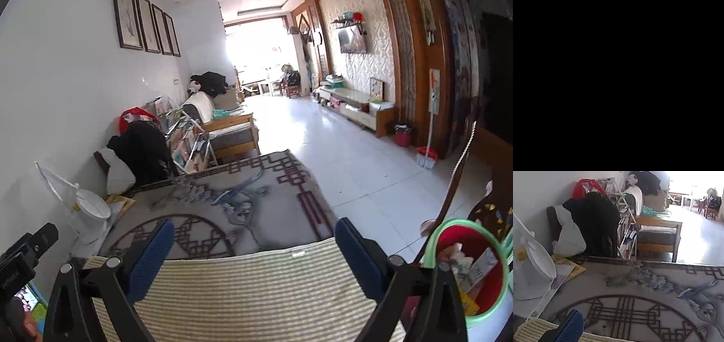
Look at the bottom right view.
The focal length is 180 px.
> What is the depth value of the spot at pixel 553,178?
80.8 cm
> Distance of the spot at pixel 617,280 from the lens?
64.1 cm
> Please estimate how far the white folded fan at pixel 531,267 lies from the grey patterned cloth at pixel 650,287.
41.2 cm
